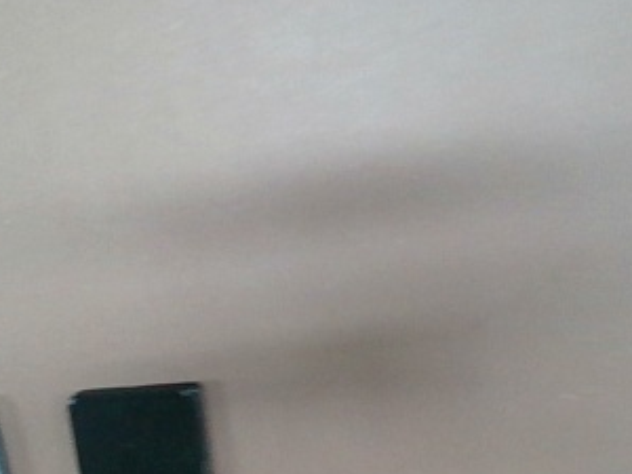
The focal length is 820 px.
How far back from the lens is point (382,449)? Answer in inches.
Depth: 16.8 inches.
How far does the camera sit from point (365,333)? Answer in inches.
16.4 inches, roughly.
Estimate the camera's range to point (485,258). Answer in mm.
The camera is 408 millimetres from point (485,258).
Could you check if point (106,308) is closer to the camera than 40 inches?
Yes
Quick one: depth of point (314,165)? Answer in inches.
Depth: 16.0 inches.
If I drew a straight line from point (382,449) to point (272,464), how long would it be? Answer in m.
About 0.060 metres apart.
